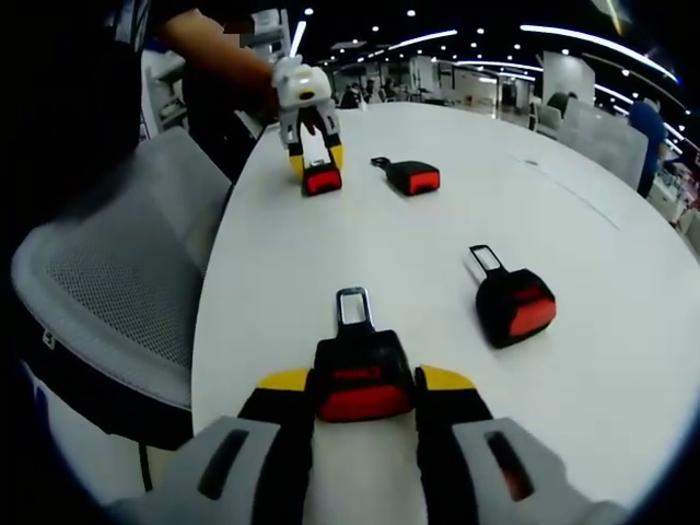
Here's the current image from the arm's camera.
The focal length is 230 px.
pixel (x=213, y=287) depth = 7.8 inches.
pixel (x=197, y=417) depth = 4.2 inches.
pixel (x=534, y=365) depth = 4.4 inches.
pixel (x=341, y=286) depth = 7.2 inches.
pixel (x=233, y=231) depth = 10.6 inches.
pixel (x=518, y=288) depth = 4.7 inches.
